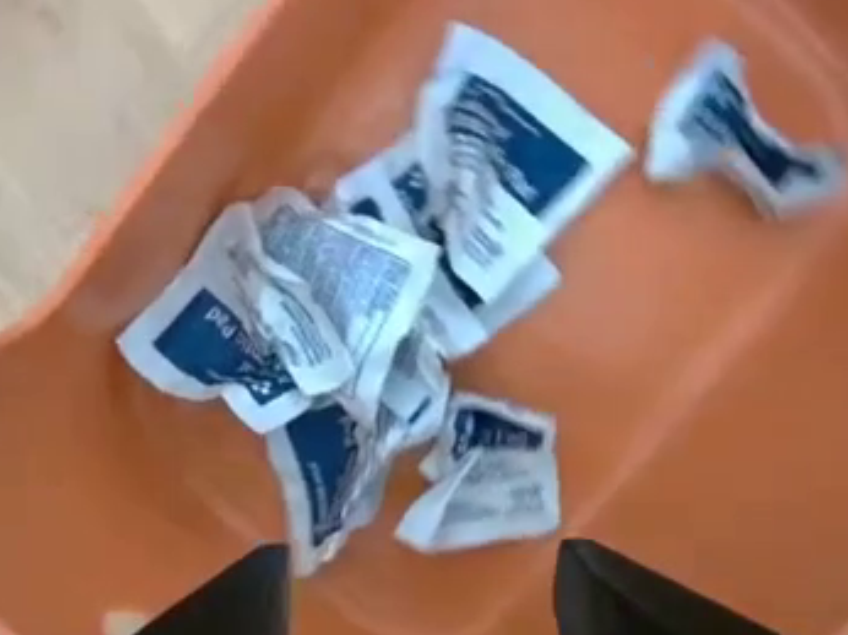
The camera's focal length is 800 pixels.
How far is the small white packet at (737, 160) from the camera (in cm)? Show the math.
True size ≈ 3.9 cm
Endpoints: (668, 91), (791, 214)
Size in the image = √((791 − 668)² + (214 − 91)²) = 174 px
Depth = focal length × true size ÷ size in the image = 800 × 3.9 ÷ 174 = 17.9 cm
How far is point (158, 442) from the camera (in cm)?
19.9
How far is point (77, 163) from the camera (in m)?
0.191
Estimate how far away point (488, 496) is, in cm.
19.3
